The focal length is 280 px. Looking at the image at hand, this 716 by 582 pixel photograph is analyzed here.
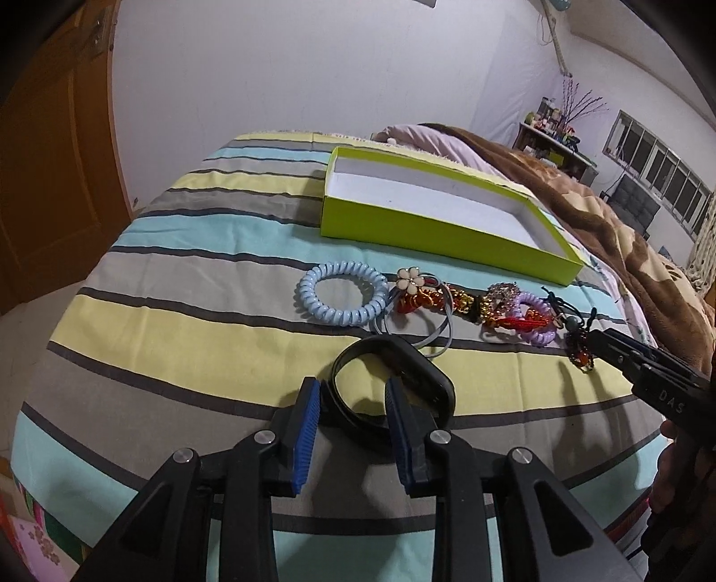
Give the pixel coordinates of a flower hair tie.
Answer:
[412,281]

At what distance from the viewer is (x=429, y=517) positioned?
96 mm

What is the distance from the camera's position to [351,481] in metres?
0.104

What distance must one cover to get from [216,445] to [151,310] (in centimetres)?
9.6

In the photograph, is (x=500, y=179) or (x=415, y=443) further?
(x=500, y=179)

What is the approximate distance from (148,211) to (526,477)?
12.89 inches

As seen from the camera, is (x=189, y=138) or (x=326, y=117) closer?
(x=189, y=138)

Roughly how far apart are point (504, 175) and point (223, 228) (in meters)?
0.706

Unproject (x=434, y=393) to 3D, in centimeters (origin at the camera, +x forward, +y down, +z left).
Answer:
(13.1, 4.1, -4.0)

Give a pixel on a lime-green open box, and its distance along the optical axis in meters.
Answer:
(443, 224), 0.196 meters

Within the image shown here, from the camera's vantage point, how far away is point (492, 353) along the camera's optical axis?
16.6 centimetres

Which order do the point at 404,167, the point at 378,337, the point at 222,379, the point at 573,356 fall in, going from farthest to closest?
the point at 404,167, the point at 573,356, the point at 378,337, the point at 222,379

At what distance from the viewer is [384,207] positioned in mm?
189

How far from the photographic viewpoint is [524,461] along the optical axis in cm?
6.1

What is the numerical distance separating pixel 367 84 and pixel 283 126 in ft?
1.582

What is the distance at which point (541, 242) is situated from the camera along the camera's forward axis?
29.3 centimetres

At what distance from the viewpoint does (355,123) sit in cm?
118.7

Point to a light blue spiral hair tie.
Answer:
(343, 293)

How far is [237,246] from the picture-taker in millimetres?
187

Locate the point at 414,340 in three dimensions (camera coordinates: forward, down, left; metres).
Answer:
(0.163, 0.016, -0.036)

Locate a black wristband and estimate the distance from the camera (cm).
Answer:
[427,374], 13.2 cm
